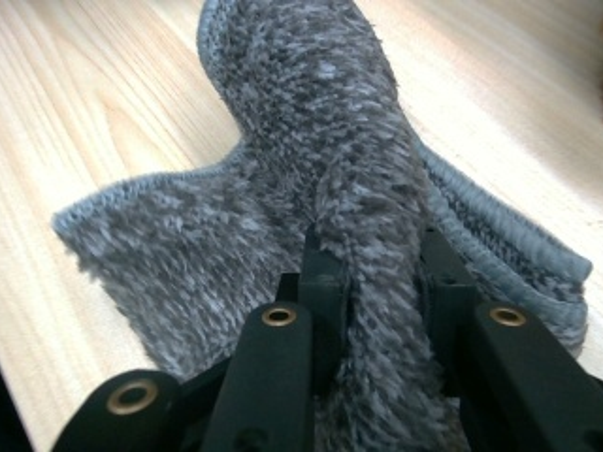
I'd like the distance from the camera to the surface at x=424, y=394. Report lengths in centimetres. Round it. 7
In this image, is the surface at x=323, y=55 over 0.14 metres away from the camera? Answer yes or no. No.
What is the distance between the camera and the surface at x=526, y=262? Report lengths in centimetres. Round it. 10
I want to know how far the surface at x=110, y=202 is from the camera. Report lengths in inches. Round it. 5
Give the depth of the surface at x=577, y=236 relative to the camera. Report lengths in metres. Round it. 0.12
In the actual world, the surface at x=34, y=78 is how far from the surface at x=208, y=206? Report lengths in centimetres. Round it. 11
